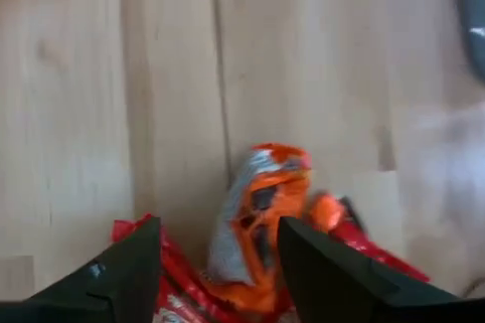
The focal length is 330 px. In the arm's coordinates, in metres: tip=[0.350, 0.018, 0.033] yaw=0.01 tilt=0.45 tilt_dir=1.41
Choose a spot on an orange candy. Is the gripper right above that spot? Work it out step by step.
Orange candy: at (265, 216)
Spot straight below the gripper: (218, 229)
Error right in the image: about 0.017 m
Error up in the image: about 0.005 m
Image right, in the arm's axes = (cos(yaw), sin(yaw)) = (cos(0.01), sin(0.01)) = (1.000, 0.010)
Image up, in the arm's axes = (-sin(yaw), cos(yaw)) = (-0.010, 1.000)
Move = error right * image right + error up * image up = 0.017 * (1.000, 0.010) + 0.005 * (-0.010, 1.000) = (0.017, 0.005) m
New position = tip + move = (0.350, 0.018) + (0.017, 0.005) = (0.367, 0.023) m
Length of the move = sqrt(0.017^2 + 0.005^2) = 0.018 m
Lined up (within 0.02 m)? 0.018 < 0.02, so yes
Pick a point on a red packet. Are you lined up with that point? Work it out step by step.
Red packet: at (189, 317)
Spot straight below the gripper: (218, 229)
Error right in the image: about -0.012 m
Error up in the image: about -0.034 m
Image right, in the arm's axes = (cos(yaw), sin(yaw)) = (cos(0.01), sin(0.01)) = (1.000, 0.010)
Image up, in the arm's axes = (-sin(yaw), cos(yaw)) = (-0.010, 1.000)
Move = error right * image right + error up * image up = -0.012 * (1.000, 0.010) + (-0.034) * (-0.010, 1.000) = (-0.012, -0.034) m
New position = tip + move = (0.350, 0.018) + (-0.012, -0.034) = (0.338, -0.016) m
Length of the move = sqrt((-0.012)^2 + (-0.034)^2) = 0.036 m
Lined up (within 0.02 m)? 0.036 >= 0.02, so no
